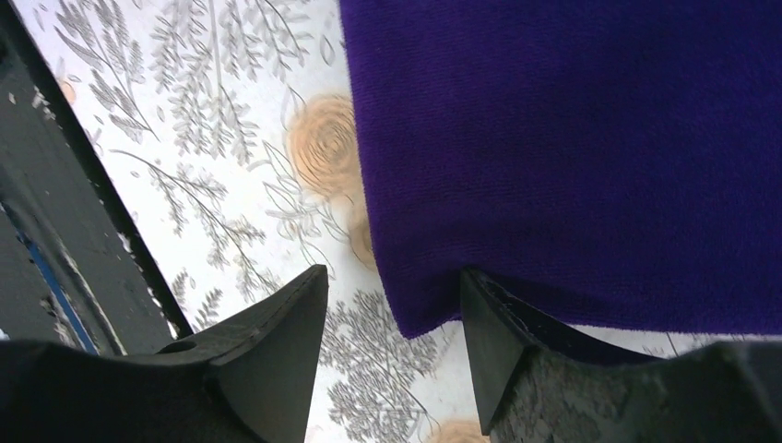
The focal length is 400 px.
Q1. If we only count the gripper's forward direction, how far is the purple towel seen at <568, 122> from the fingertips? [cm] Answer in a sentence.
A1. Moving straight along its axis, the tool tip reaches the level of the purple towel seen at <568, 122> after 2.6 cm.

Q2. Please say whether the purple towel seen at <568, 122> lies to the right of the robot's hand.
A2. yes

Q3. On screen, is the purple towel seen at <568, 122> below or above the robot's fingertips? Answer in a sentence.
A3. The purple towel seen at <568, 122> appears above the robot's fingertips in the image.

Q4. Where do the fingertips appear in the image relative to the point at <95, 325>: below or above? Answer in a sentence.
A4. In the image, the fingertips are above the point at <95, 325>.

